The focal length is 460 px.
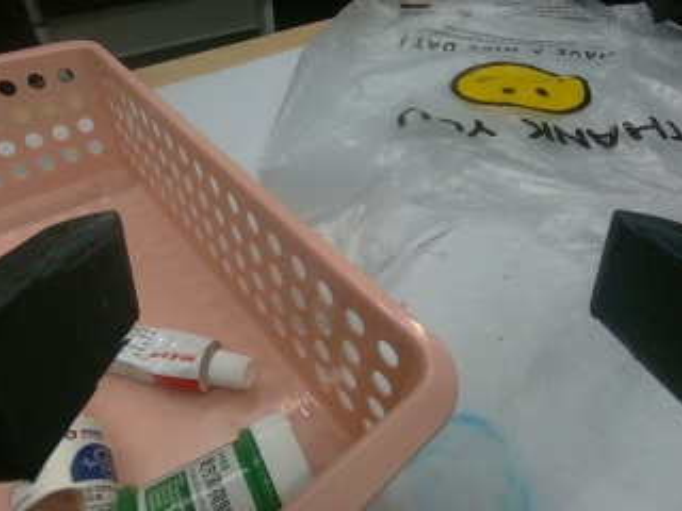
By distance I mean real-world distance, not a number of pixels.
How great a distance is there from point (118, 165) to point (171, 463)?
207 mm

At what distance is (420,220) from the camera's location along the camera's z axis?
0.280 metres

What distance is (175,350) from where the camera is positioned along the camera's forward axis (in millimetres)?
191

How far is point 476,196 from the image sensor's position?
0.297 m

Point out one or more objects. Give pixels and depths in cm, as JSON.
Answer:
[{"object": "red label", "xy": [171, 356], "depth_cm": 19.0}]

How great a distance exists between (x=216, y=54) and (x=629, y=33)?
1.418ft

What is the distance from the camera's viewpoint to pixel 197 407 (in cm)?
19.3

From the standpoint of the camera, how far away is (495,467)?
0.180 meters

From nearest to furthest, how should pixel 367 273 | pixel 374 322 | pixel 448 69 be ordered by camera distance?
pixel 374 322 → pixel 367 273 → pixel 448 69

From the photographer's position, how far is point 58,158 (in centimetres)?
28.4

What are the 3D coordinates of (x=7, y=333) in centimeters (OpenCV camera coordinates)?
(-3.9, 0.9, 5.4)

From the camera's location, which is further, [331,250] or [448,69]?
[448,69]

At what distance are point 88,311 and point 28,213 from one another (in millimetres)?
261

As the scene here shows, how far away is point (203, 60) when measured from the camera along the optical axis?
481 mm

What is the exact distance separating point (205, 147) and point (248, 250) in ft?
0.147

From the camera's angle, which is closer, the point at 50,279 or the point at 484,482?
the point at 50,279

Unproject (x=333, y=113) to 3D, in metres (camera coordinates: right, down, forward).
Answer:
(-0.006, -0.112, 0.366)

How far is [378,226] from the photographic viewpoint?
276 mm
